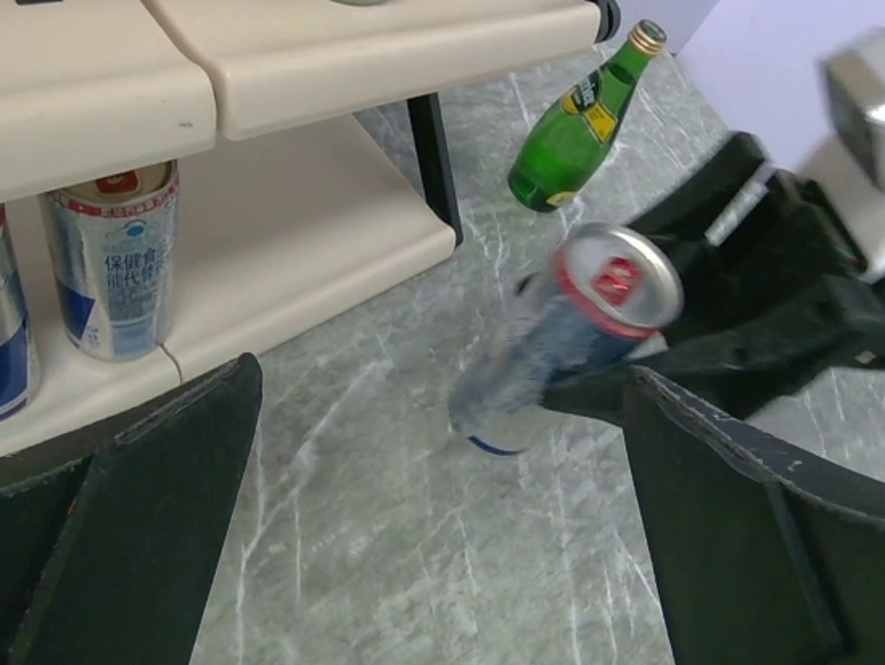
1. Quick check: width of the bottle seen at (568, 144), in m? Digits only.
0.054
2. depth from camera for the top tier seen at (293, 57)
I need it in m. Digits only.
0.218
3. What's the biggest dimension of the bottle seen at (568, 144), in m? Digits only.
0.187
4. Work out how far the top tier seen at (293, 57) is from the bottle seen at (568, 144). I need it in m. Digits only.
0.353
